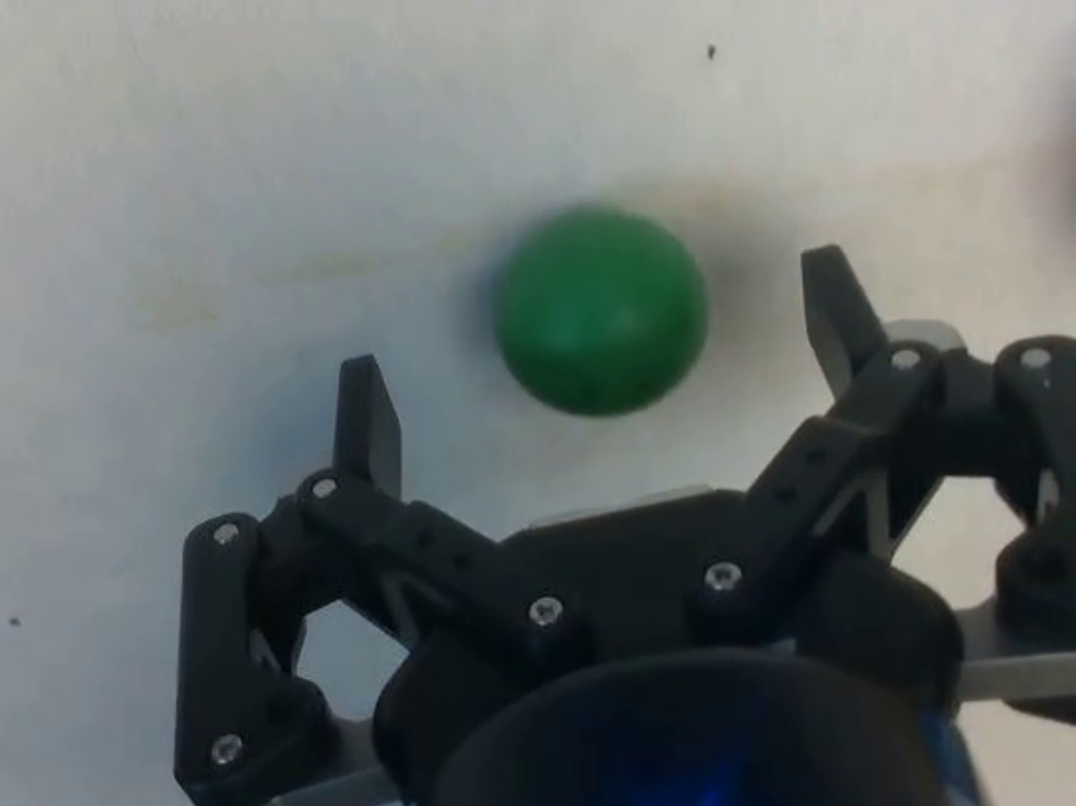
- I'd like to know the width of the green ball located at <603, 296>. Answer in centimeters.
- I'd put it at 4.2 cm.
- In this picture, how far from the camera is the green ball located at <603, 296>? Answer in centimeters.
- Approximately 23.3 cm.
